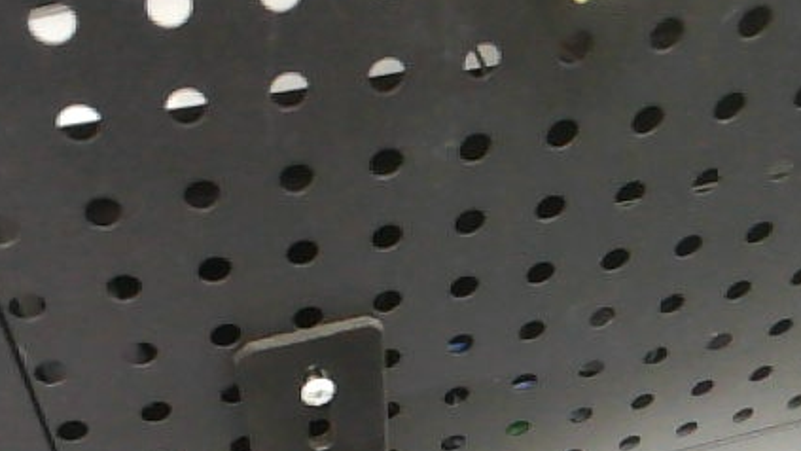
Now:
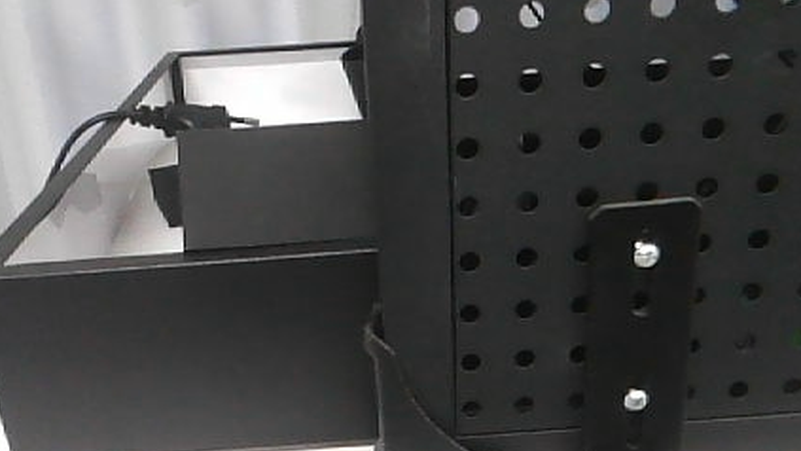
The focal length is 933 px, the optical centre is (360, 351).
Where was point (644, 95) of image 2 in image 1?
[283, 209]
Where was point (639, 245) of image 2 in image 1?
[306, 385]
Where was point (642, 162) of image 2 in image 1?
[295, 285]
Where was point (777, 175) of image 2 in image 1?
[475, 276]
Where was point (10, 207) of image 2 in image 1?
out of view
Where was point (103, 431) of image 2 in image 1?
out of view
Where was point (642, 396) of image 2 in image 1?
out of view
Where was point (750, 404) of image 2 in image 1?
out of view
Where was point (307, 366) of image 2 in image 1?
out of view
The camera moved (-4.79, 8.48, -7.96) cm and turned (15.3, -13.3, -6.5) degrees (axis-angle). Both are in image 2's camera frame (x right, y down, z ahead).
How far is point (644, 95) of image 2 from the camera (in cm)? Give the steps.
Same point in image 1: (283, 209)
Lens distortion: small
Without the rotation = (283, 209) rotated by (-15.3, 13.3, 6.5) degrees = (504, 465)
Parallax in y = 465 − 95 = 370 px
Pixels from centre = 465 − 351 = 114 px
Depth = (focal length × move down − pixels from centre × move ahead) ÷ parallax = (933 × 8.48 − 114 × (-7.96)) ÷ 370 = (7911.84 − (-907.44)) ÷ 370 = 8819.28 ÷ 370 = 23.8 cm
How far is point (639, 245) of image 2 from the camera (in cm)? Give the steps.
Same point in image 1: (306, 385)
Lens distortion: small
Without the rotation = (306, 385) rotated by (-15.3, 13.3, 6.5) degrees = (509, 652)
Parallax in y = 652 − 245 = 407 px
Pixels from centre = 652 − 351 = 301 px
Depth = (focal length × move down − pixels from centre × move ahead) ÷ parallax = (933 × 8.48 − 301 × (-7.96)) ÷ 407 = (7911.84 − (-2395.96)) ÷ 407 = 10307.8 ÷ 407 = 25.3 cm
